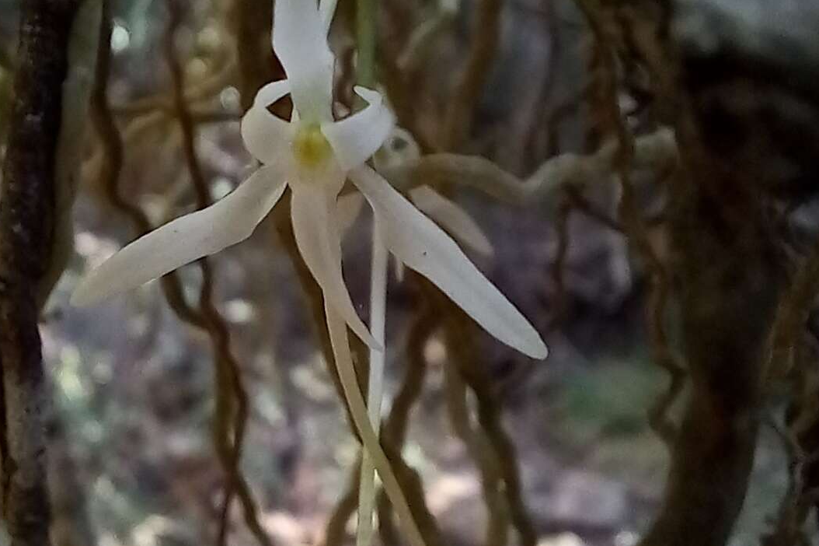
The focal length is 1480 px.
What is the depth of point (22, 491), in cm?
27.7
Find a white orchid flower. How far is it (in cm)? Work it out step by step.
Pixel: (316, 181)
Opposite edges: (256, 96), (536, 357)
Span in the image = √((536 - 256)² + (357 - 96)²) = 383 px
Real span ≈ 5.8 cm
Depth = focal length · real span / span in the image = 1480 · 5.8 / 383 = 22.4 cm
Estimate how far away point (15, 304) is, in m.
0.279
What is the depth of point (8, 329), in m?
0.280
